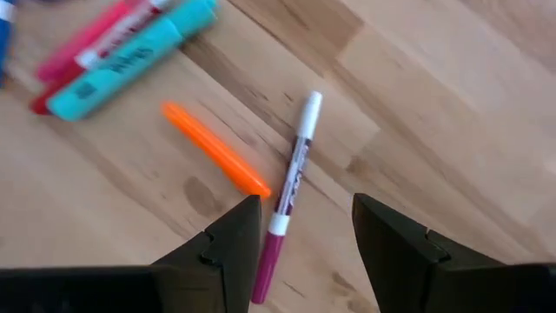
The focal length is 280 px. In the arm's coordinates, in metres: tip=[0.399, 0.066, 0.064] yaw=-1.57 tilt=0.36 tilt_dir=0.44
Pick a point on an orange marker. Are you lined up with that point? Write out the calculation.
Orange marker: at (215, 149)
Spot straight below the gripper: (316, 181)
Error right in the picture ≈ -0.063 m
Error up in the picture ≈ 0.021 m
Picture right, in the arm's axes = (cos(yaw), sin(yaw)) = (cos(-1.57), sin(-1.57)) = (0.001, -1.000)
Picture up, in the arm's axes = (-sin(yaw), cos(yaw)) = (1.000, 0.001)
Move = error right * picture right + error up * picture up = -0.063 * (0.001, -1.000) + 0.021 * (1.000, 0.001) = (0.021, 0.063) m
New position = tip + move = (0.399, 0.066) + (0.021, 0.063) = (0.420, 0.129) m
Length of the move = sqrt(0.021^2 + 0.063^2) = 0.066 m
Lined up (within 0.02 m)? 0.066 >= 0.02, so no
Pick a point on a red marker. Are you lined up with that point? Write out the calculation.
Red marker: at (62, 84)
Spot straight below the gripper: (316, 181)
Error right in the picture ≈ -0.168 m
Error up in the picture ≈ 0.063 m
Picture right, in the arm's axes = (cos(yaw), sin(yaw)) = (cos(-1.57), sin(-1.57)) = (0.001, -1.000)
Picture up, in the arm's axes = (-sin(yaw), cos(yaw)) = (1.000, 0.001)
Move = error right * picture right + error up * picture up = -0.168 * (0.001, -1.000) + 0.063 * (1.000, 0.001) = (0.063, 0.168) m
New position = tip + move = (0.399, 0.066) + (0.063, 0.168) = (0.462, 0.234) m
Length of the move = sqrt(0.063^2 + 0.168^2) = 0.179 m
Lined up (within 0.02 m)? 0.179 >= 0.02, so no
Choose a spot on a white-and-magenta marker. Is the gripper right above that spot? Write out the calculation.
White-and-magenta marker: at (291, 196)
Spot straight below the gripper: (316, 181)
Error right in the picture ≈ -0.015 m
Error up in the picture ≈ -0.008 m
Picture right, in the arm's axes = (cos(yaw), sin(yaw)) = (cos(-1.57), sin(-1.57)) = (0.001, -1.000)
Picture up, in the arm's axes = (-sin(yaw), cos(yaw)) = (1.000, 0.001)
Move = error right * picture right + error up * picture up = -0.015 * (0.001, -1.000) + (-0.008) * (1.000, 0.001) = (-0.008, 0.015) m
New position = tip + move = (0.399, 0.066) + (-0.008, 0.015) = (0.391, 0.081) m
Length of the move = sqrt((-0.008)^2 + 0.015^2) = 0.017 m
Lined up (within 0.02 m)? 0.017 < 0.02, so yes
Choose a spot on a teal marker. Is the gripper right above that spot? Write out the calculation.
Teal marker: at (130, 59)
Spot straight below the gripper: (316, 181)
Error right in the picture ≈ -0.113 m
Error up in the picture ≈ 0.075 m
Picture right, in the arm's axes = (cos(yaw), sin(yaw)) = (cos(-1.57), sin(-1.57)) = (0.001, -1.000)
Picture up, in the arm's axes = (-sin(yaw), cos(yaw)) = (1.000, 0.001)
Move = error right * picture right + error up * picture up = -0.113 * (0.001, -1.000) + 0.075 * (1.000, 0.001) = (0.075, 0.113) m
New position = tip + move = (0.399, 0.066) + (0.075, 0.113) = (0.474, 0.179) m
Length of the move = sqrt(0.075^2 + 0.113^2) = 0.136 m
Lined up (within 0.02 m)? 0.136 >= 0.02, so no
